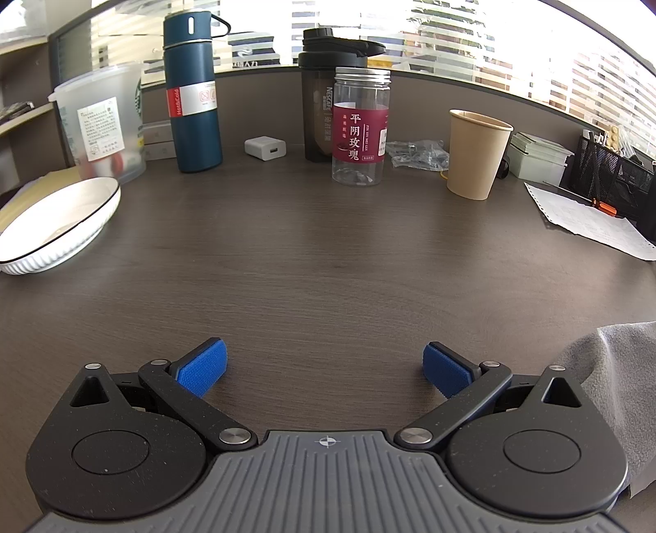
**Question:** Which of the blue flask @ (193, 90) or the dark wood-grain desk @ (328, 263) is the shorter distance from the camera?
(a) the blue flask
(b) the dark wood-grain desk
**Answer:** (b) the dark wood-grain desk

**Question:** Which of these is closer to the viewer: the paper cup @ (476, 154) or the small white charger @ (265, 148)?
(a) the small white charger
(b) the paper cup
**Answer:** (b) the paper cup

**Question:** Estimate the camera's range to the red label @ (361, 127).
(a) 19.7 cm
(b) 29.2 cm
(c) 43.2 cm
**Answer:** (b) 29.2 cm

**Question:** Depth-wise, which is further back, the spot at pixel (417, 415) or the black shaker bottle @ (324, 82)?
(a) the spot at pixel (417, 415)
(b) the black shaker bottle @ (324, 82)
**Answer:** (b) the black shaker bottle @ (324, 82)

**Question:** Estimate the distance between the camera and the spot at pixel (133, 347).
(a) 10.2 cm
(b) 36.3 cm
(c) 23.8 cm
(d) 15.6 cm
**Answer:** (d) 15.6 cm

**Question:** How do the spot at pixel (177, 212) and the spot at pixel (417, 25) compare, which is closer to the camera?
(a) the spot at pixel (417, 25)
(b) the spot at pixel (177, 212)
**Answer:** (b) the spot at pixel (177, 212)

